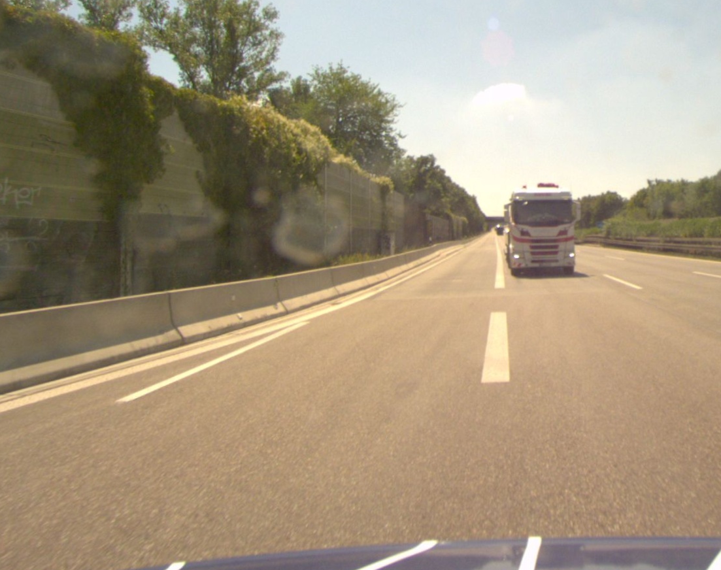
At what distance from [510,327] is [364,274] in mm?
10184

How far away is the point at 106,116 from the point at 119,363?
428cm

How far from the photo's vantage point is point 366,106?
44588 millimetres

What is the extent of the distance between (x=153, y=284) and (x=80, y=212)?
1.99m

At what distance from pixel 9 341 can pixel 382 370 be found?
4.15m

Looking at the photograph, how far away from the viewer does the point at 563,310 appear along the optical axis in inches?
480

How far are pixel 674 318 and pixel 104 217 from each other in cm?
1000

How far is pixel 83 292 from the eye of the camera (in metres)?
11.3

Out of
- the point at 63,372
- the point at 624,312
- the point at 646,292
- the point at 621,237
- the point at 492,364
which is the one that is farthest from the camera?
the point at 621,237

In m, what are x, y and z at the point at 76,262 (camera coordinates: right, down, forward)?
(-4.18, -0.41, 11.14)

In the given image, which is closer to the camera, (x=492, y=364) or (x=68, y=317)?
(x=492, y=364)

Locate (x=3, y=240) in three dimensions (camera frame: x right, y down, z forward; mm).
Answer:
(-4682, -686, 10143)

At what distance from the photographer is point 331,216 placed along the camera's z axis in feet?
79.3

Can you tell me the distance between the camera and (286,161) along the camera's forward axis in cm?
1685

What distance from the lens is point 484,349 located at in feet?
28.9

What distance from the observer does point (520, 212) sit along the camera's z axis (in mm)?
23369

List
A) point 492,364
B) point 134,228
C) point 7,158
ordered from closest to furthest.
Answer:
1. point 492,364
2. point 7,158
3. point 134,228

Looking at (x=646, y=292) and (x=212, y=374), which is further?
(x=646, y=292)

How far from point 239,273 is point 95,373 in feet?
21.6

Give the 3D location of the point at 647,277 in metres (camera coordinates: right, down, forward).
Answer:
(10.00, -0.18, 19.02)

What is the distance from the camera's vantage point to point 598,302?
13.0 m

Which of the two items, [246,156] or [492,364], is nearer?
[492,364]

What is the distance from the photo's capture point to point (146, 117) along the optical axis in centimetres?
1178
